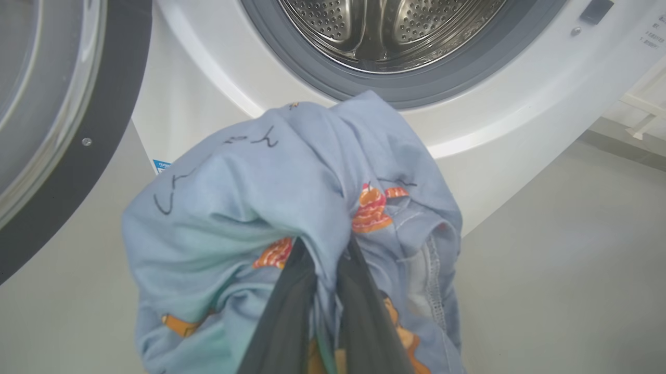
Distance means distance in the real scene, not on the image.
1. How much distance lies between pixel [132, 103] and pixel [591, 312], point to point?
0.886 meters
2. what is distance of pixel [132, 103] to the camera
0.217 meters
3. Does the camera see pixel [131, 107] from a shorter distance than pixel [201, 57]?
Yes
